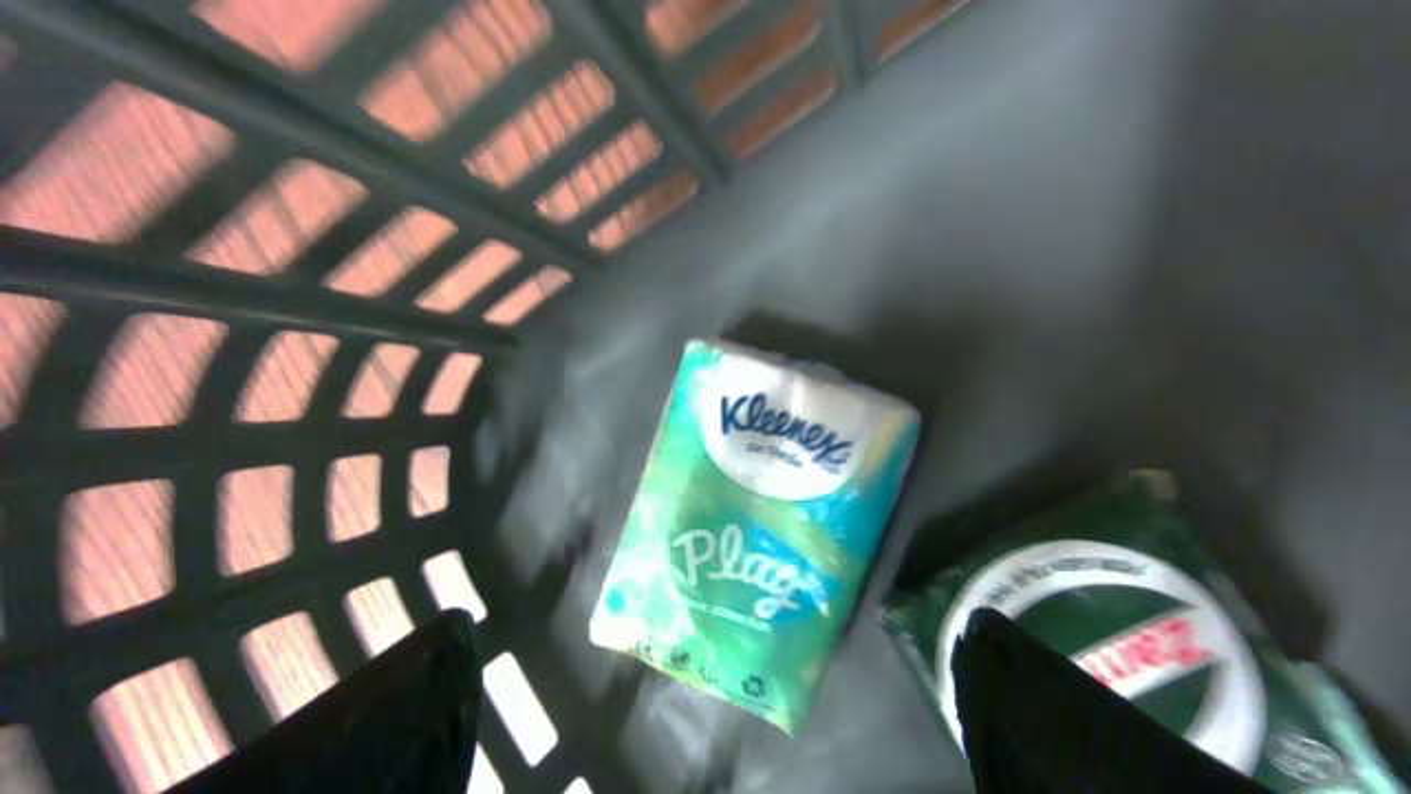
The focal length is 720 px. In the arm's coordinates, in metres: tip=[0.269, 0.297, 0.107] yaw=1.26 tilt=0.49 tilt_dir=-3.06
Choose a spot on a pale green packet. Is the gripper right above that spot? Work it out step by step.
Pale green packet: pixel (781, 451)
Where the gripper would land: (762, 555)
Error right in the image ≈ 0.003 m
Error up in the image ≈ 0.022 m
Image right, in the arm's axes = (cos(yaw), sin(yaw)) = (cos(1.26), sin(1.26)) = (0.306, 0.952)
Image up, in the arm's axes = (-sin(yaw), cos(yaw)) = (-0.952, 0.306)
Move = error right × image right + error up × image up = 0.003 × (0.306, 0.952) + 0.022 × (-0.952, 0.306) = (-0.020, 0.010) m
Goal = tip + move = (0.269, 0.297) + (-0.020, 0.010) = (0.249, 0.307) m
Length of the move = √((-0.020)² + 0.010²) = 0.022 m
Lined up (within 0.02 m)? 0.022 ≥ 0.02, so no
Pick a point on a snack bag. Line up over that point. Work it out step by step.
Snack bag: pixel (1099, 574)
Where the gripper would land: (762, 555)
Error right in the image ≈ 0.068 m
Error up in the image ≈ -0.001 m
Image right, in the arm's axes = (cos(yaw), sin(yaw)) = (cos(1.26), sin(1.26)) = (0.306, 0.952)
Image up, in the arm's axes = (-sin(yaw), cos(yaw)) = (-0.952, 0.306)
Move = error right × image right + error up × image up = 0.068 × (0.306, 0.952) + (-0.001) × (-0.952, 0.306) = (0.022, 0.064) m
Goal = tip + move = (0.269, 0.297) + (0.022, 0.064) = (0.291, 0.361) m
Length of the move = √(0.022² + 0.064²) = 0.068 m
Lined up to begin with (within 0.02 m)? 0.068 ≥ 0.02, so no
